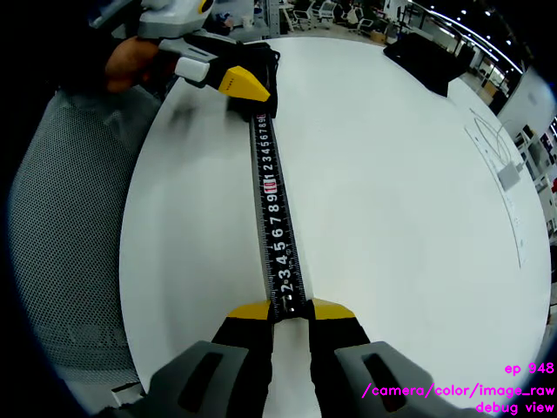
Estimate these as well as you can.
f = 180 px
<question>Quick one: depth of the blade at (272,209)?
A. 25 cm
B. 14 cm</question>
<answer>B</answer>
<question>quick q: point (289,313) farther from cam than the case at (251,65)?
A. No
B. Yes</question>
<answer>A</answer>
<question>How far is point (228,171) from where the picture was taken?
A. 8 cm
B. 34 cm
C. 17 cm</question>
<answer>C</answer>
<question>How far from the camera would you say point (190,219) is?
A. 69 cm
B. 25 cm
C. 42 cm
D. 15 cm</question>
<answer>D</answer>
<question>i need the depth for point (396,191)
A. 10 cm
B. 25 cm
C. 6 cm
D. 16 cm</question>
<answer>D</answer>
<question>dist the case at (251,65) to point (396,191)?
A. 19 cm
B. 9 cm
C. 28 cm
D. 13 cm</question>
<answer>A</answer>
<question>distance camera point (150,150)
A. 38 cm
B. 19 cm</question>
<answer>B</answer>
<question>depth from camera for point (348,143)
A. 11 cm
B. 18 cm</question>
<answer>B</answer>
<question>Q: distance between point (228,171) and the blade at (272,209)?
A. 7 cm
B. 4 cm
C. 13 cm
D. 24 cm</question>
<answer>A</answer>
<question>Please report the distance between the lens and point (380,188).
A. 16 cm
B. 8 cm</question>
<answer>A</answer>
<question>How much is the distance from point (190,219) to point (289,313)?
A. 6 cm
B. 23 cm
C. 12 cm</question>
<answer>C</answer>
